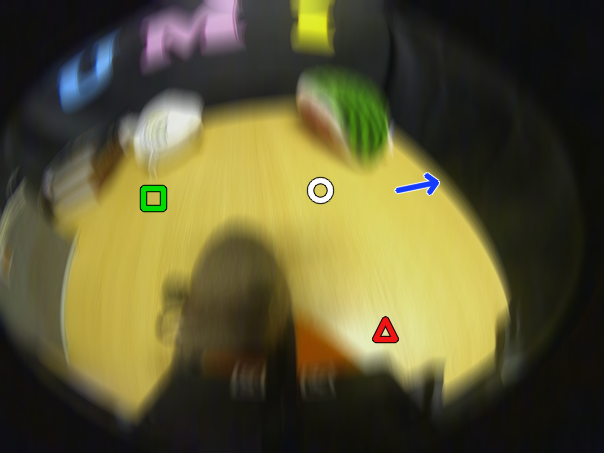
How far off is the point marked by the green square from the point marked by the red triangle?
386 mm
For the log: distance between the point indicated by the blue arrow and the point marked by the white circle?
223 mm
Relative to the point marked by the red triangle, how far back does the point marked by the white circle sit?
118 mm
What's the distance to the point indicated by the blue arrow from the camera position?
310 mm
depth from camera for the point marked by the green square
277 mm
